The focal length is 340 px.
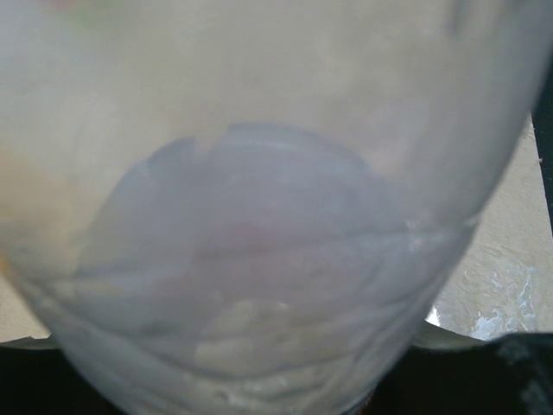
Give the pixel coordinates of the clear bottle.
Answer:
(259, 216)

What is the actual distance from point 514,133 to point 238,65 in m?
0.215

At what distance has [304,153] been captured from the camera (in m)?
0.247

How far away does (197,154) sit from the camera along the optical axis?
247 millimetres

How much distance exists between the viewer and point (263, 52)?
25.8 cm

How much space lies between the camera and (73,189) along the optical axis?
24.7 centimetres

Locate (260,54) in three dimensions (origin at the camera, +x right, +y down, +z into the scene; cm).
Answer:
(-1.7, -11.9, 25.7)

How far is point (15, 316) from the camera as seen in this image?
23.7cm

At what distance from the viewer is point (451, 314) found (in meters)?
0.192

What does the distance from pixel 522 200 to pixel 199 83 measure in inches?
9.19

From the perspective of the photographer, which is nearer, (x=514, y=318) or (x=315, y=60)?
(x=514, y=318)

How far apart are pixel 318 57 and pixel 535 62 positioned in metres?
0.171

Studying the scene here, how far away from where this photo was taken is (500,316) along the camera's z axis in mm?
187

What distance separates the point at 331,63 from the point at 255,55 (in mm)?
59

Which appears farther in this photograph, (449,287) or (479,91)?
(479,91)

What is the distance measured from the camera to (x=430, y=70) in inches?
10.23

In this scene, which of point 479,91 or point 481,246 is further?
point 479,91

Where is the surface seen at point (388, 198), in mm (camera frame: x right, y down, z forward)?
(75, -8, 237)
